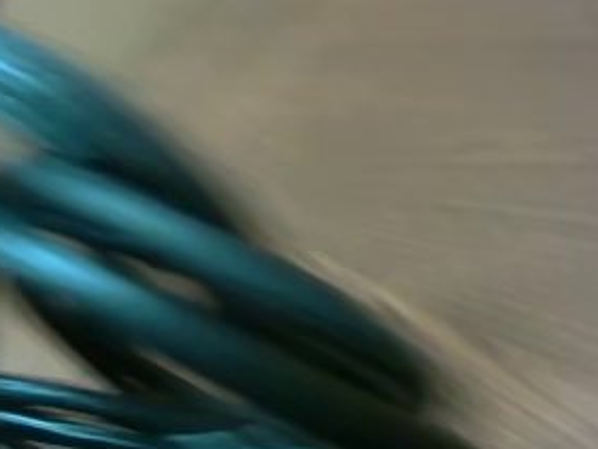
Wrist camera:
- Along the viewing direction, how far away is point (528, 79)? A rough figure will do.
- Roughly 18 in from the viewpoint.
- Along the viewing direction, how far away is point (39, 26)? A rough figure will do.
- Roughly 36 in from the viewpoint.
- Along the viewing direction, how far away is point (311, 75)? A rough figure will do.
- Roughly 25 in from the viewpoint.
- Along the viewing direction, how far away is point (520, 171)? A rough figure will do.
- Roughly 16 in from the viewpoint.
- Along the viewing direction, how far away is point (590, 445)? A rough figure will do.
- Roughly 12 in from the viewpoint.
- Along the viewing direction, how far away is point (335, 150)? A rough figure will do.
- Roughly 21 in from the viewpoint.
